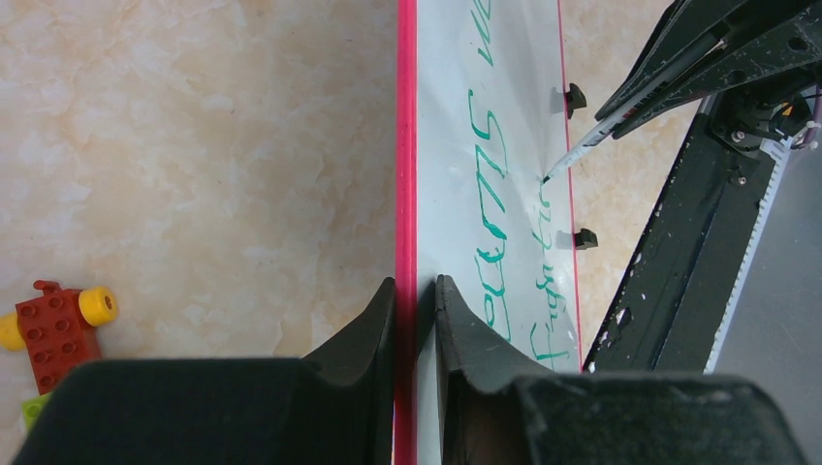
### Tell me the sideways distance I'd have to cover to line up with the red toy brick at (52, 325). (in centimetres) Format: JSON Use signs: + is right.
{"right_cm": -24.4}

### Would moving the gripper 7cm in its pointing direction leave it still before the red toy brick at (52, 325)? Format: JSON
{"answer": false}

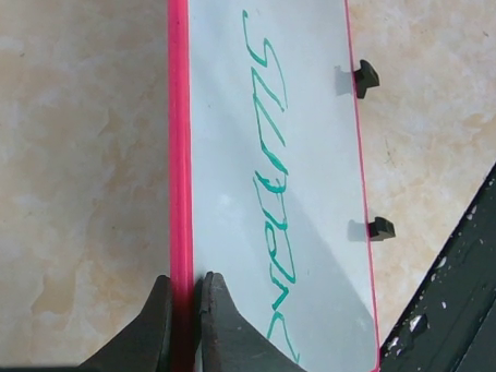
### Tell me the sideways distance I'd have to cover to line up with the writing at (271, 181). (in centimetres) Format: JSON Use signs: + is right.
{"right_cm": 3.6}

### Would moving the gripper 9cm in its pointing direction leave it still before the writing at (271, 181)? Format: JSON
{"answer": false}

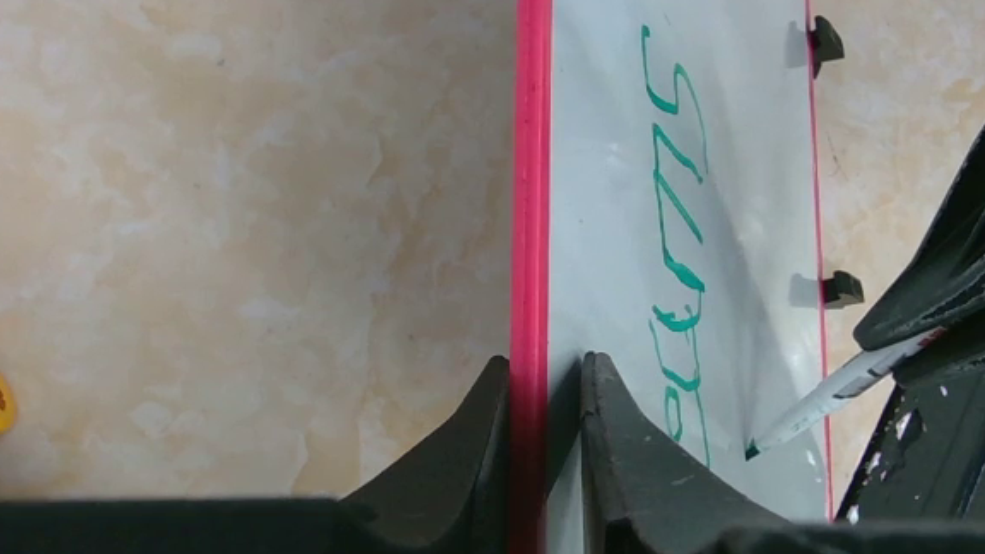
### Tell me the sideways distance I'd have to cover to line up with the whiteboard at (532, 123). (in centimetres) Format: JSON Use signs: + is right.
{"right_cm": -0.3}

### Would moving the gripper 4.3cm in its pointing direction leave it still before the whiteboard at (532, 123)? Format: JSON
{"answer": false}

